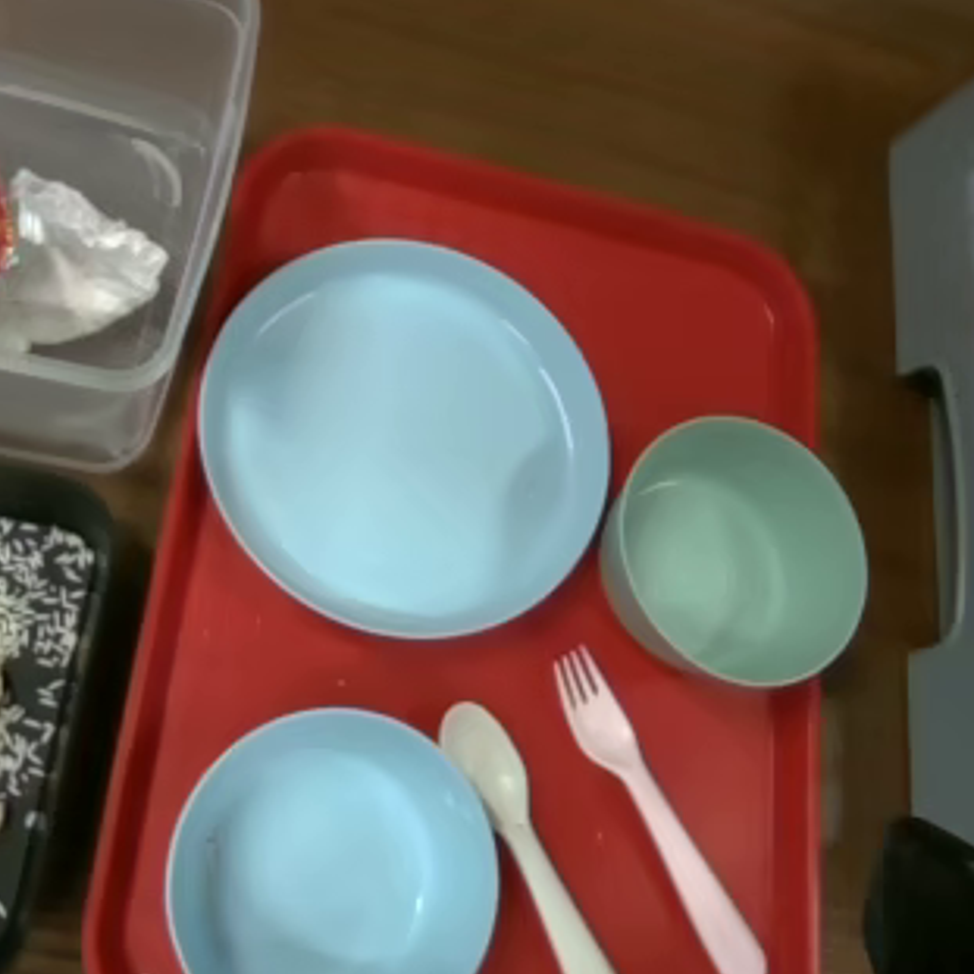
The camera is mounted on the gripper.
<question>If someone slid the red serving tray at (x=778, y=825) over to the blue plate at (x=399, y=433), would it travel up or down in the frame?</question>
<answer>Up</answer>
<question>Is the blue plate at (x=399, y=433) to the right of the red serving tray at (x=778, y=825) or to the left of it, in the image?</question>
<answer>Left</answer>
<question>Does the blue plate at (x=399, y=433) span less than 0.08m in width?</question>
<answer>No</answer>
